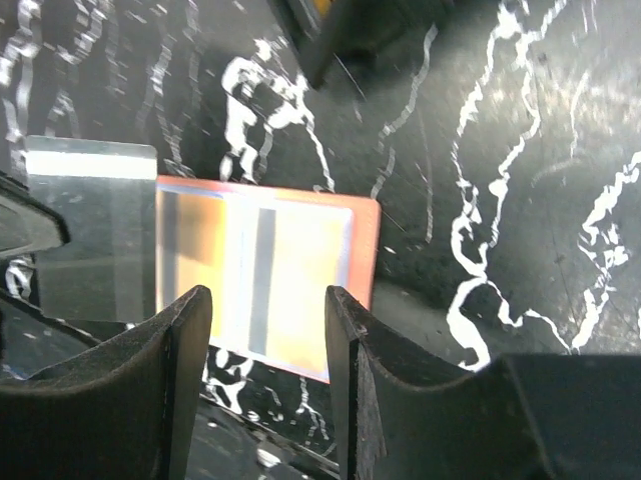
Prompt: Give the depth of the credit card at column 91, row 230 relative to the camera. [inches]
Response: 7.2 inches

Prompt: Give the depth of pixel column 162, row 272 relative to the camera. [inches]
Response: 10.8 inches

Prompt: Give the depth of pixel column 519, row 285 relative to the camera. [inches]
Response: 8.0 inches

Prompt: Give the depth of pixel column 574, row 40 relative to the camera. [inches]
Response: 7.2 inches

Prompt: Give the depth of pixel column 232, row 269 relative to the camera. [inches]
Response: 9.9 inches

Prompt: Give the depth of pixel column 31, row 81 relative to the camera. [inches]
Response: 12.1 inches

